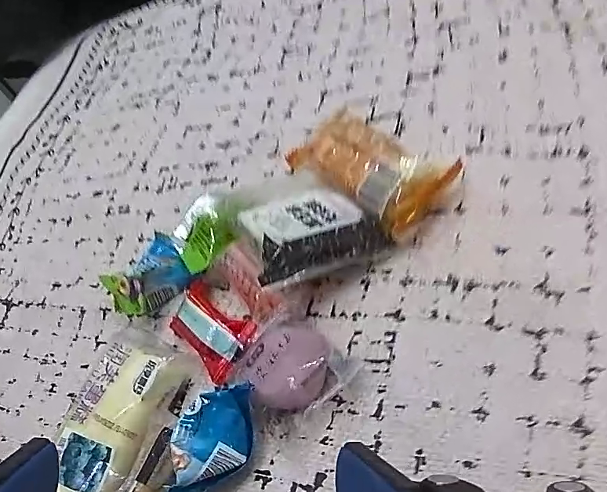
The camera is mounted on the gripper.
Q: Identify the one closer to the camera: the red-and-white wrapper or the surface at (x=314, y=188).
A: red-and-white wrapper
Q: I'd like the distance from the camera to the surface at (x=469, y=38). In mm, please.
A: 351
Q: Find a small glossy blue packet. Give the pixel, then the depth in mm.
A: (x=210, y=446), 225 millimeters
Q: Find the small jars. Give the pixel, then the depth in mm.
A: not in this picture
Q: Give me the range from the camera to the surface at (x=307, y=126). In mm, please.
A: 374
